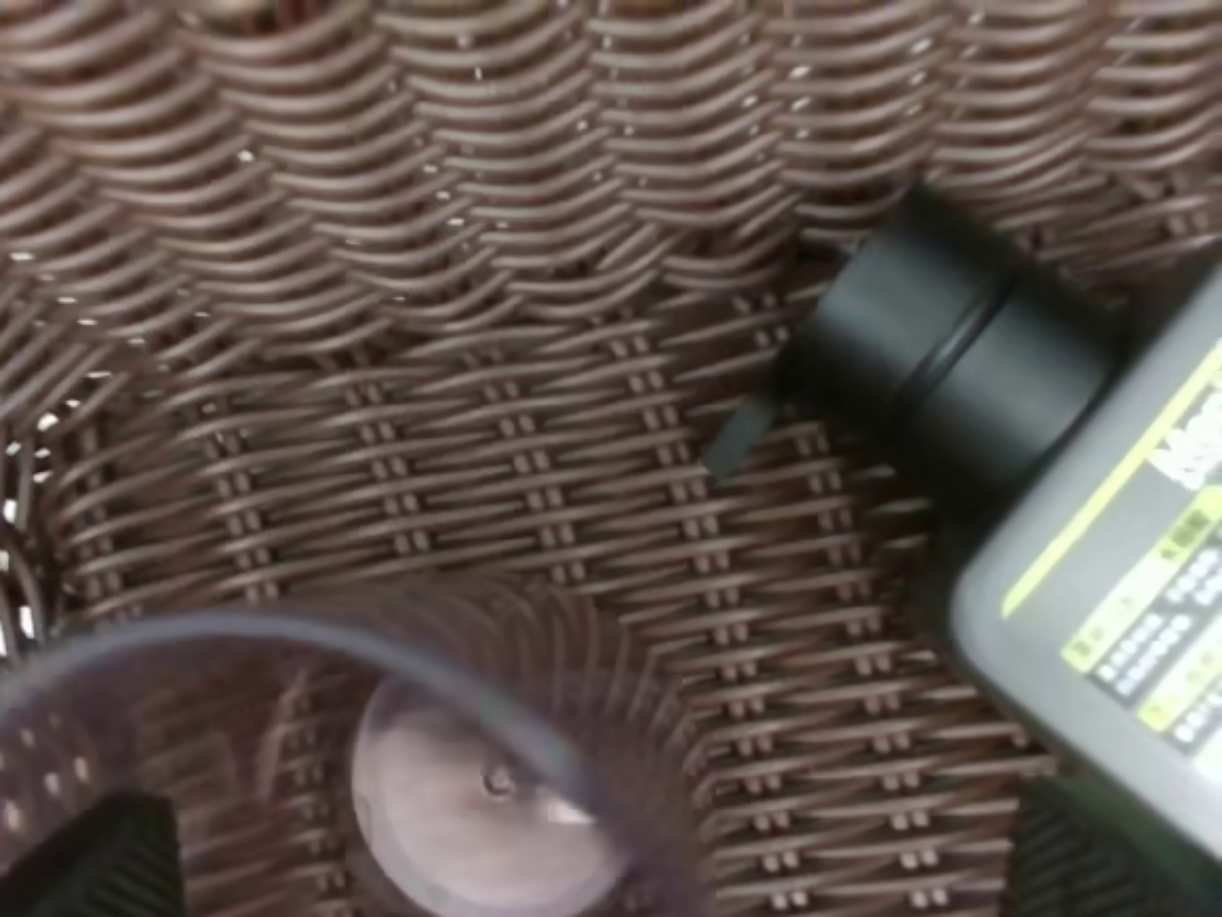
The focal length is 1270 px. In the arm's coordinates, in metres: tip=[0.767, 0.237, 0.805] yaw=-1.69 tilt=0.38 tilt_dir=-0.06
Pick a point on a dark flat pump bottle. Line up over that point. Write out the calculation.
Dark flat pump bottle: pixel (1105, 570)
Where the gripper would land: (590, 697)
Error right in the image ≈ 0.058 m
Error up in the image ≈ 0.022 m
Image right, in the arm's axes = (cos(yaw), sin(yaw)) = (cos(-1.69), sin(-1.69)) = (-0.119, -0.993)
Image up, in the arm's axes = (-sin(yaw), cos(yaw)) = (0.993, -0.119)
Move = error right × image right + error up × image up = 0.058 × (-0.119, -0.993) + 0.022 × (0.993, -0.119) = (0.015, -0.060) m
Goal = tip + move = (0.767, 0.237) + (0.015, -0.060) = (0.782, 0.177) m
Distance to move = √(0.015² + (-0.060)²) = 0.062 m
Already lined up (within 0.02 m)? 0.062 ≥ 0.02, so no
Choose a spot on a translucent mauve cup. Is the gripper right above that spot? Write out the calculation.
Translucent mauve cup: pixel (485, 797)
Where the gripper would land: (590, 697)
Error right in the image ≈ -0.016 m
Error up in the image ≈ -0.016 m
Image right, in the arm's axes = (cos(yaw), sin(yaw)) = (cos(-1.69), sin(-1.69)) = (-0.119, -0.993)
Image up, in the arm's axes = (-sin(yaw), cos(yaw)) = (0.993, -0.119)
Move = error right × image right + error up × image up = -0.016 × (-0.119, -0.993) + (-0.016) × (0.993, -0.119) = (-0.014, 0.018) m
Goal = tip + move = (0.767, 0.237) + (-0.014, 0.018) = (0.753, 0.255) m
Distance to move = √((-0.014)² + 0.018²) = 0.023 m
Lined up (within 0.02 m)? 0.023 ≥ 0.02, so no
